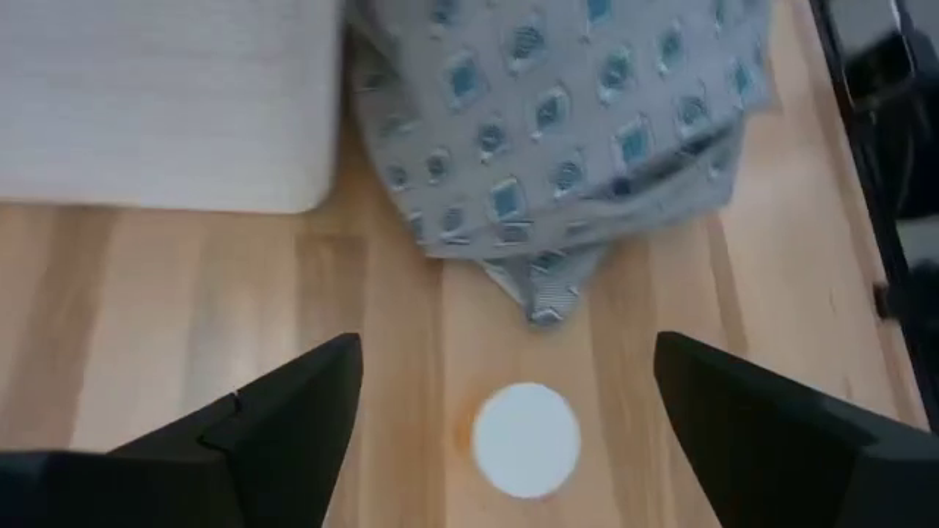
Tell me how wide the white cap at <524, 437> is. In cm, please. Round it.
roughly 5 centimeters
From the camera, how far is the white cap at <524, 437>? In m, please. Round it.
roughly 0.21 meters
